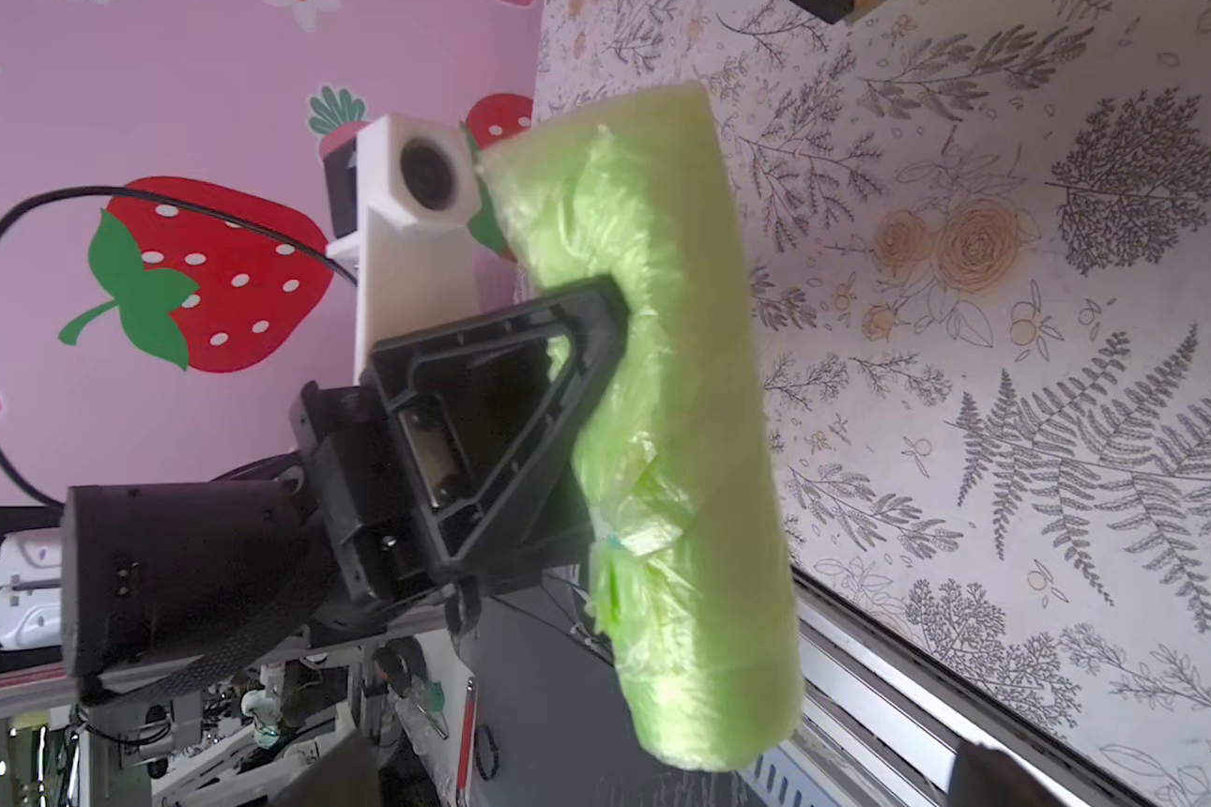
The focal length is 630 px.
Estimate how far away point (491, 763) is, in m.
0.754
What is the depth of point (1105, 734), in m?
0.253
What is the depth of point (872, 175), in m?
0.335
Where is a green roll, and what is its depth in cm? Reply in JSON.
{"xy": [607, 185], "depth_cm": 14.1}
